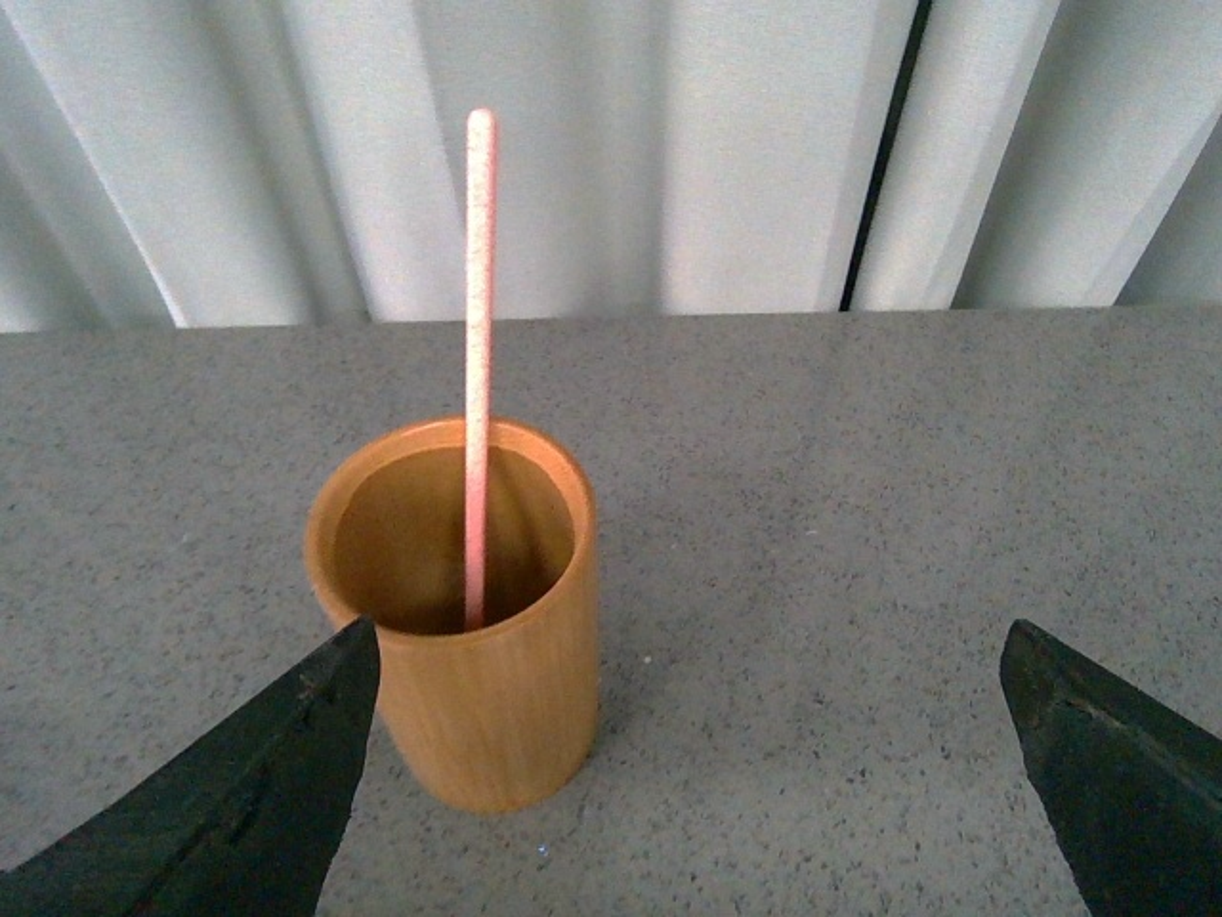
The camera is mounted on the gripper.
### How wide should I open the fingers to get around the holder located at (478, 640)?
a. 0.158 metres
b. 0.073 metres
b

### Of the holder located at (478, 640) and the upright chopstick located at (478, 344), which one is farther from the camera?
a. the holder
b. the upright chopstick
b

